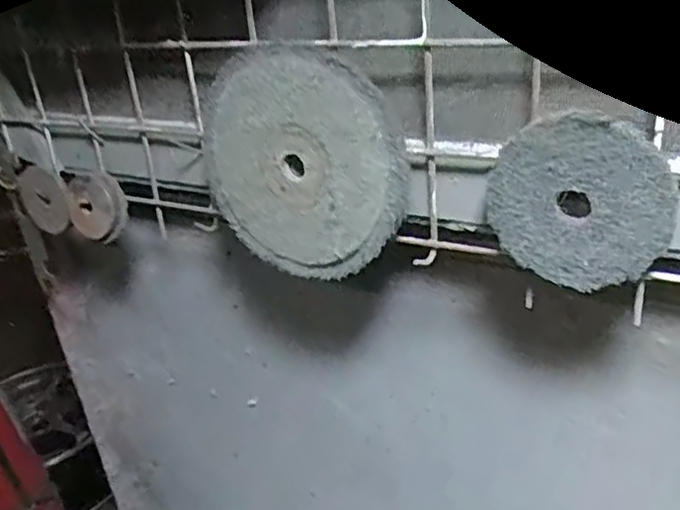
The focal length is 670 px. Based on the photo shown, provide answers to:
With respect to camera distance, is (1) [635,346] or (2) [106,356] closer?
(1) [635,346]

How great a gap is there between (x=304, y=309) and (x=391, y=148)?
8.05 inches

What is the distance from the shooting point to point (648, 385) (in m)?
0.41

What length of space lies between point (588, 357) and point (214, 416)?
373 millimetres

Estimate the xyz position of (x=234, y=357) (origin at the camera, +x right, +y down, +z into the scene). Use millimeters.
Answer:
(-93, 91, 596)

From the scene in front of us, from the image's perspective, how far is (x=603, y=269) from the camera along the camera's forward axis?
31.9 cm

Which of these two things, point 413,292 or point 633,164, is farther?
point 413,292

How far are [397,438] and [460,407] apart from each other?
6.1 centimetres

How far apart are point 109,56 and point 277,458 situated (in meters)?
0.38

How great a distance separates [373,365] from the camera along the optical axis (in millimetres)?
512

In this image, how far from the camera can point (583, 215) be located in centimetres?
31.7

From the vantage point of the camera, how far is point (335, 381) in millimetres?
541

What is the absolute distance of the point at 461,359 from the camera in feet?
1.56

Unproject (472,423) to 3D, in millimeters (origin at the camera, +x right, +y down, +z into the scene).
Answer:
(98, 125, 497)

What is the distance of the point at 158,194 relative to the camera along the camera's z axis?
1.592ft

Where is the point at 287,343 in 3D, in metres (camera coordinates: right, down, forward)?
(-0.043, 0.072, 0.550)

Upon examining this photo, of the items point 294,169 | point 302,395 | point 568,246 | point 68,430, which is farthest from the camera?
point 68,430

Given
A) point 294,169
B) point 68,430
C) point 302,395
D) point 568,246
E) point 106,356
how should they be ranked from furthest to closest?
point 68,430, point 106,356, point 302,395, point 294,169, point 568,246

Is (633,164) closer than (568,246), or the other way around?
(633,164)

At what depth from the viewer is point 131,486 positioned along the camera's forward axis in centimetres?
74.9

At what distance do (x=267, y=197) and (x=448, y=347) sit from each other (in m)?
0.17

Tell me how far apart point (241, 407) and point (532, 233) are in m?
0.37

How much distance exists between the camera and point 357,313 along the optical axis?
0.49 meters
